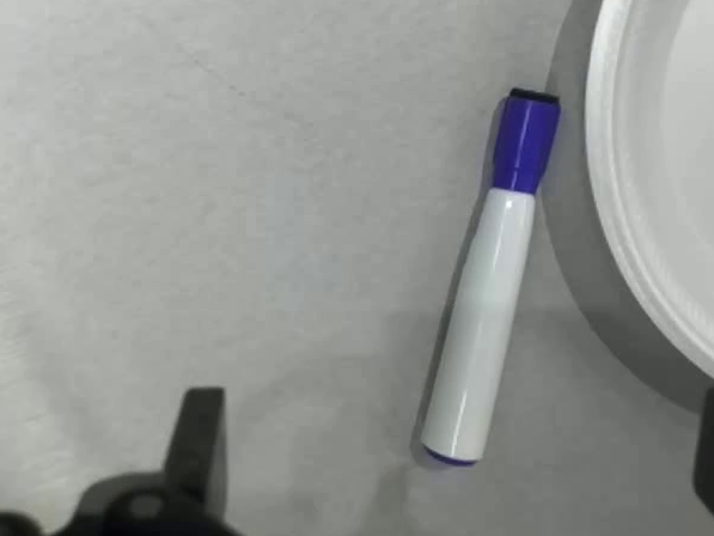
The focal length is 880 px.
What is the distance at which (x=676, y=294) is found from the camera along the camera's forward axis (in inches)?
12.03

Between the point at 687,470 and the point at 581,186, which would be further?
the point at 687,470

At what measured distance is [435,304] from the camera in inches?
12.33

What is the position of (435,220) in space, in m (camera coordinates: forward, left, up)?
(0.307, -0.027, 0.016)

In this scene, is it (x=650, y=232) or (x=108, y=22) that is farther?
(x=650, y=232)

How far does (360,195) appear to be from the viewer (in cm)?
30.2

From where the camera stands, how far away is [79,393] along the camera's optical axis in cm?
30.0

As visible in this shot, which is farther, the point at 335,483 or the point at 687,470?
the point at 687,470

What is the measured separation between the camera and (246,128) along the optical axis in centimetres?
29.2

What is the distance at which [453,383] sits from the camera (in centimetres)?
30.7

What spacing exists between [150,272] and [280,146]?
0.062 meters

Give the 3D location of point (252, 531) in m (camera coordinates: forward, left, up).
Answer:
(0.319, 0.039, -0.098)

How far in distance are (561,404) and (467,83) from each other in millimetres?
122

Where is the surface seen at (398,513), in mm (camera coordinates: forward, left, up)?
(326, -15, -92)

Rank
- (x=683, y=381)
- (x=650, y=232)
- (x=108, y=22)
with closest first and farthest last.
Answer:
(x=108, y=22), (x=650, y=232), (x=683, y=381)

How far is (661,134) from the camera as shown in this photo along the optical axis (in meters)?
0.314

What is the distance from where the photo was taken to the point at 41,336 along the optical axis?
0.295 m

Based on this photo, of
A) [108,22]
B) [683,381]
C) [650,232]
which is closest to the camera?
[108,22]

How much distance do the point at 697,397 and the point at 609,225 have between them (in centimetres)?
8.3

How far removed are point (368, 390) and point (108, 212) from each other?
111 millimetres

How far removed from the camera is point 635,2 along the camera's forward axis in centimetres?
29.0

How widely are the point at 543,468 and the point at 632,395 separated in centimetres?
4.2

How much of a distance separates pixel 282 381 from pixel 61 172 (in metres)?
0.104
